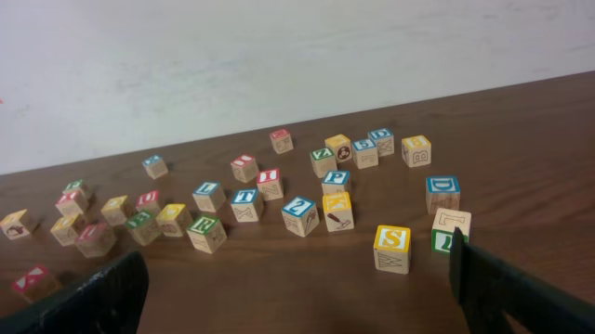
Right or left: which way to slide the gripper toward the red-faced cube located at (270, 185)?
Looks like left.
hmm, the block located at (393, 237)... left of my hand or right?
For the block located at (393, 237), it's right.
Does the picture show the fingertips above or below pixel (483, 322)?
The fingertips appear above pixel (483, 322) in the picture.
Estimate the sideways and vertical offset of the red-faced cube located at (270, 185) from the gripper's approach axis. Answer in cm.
It's 3.5 cm left and 11.9 cm down in the gripper's frame.
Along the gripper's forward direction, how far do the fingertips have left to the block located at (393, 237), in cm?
Still 15.4 cm.
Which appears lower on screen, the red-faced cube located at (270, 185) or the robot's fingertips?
In the picture, the robot's fingertips appear lower than the red-faced cube located at (270, 185).
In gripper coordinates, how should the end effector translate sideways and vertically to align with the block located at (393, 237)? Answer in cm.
Aligning the claw with the block located at (393, 237) in gripper coordinates takes 9.0 cm right and 10.4 cm down.
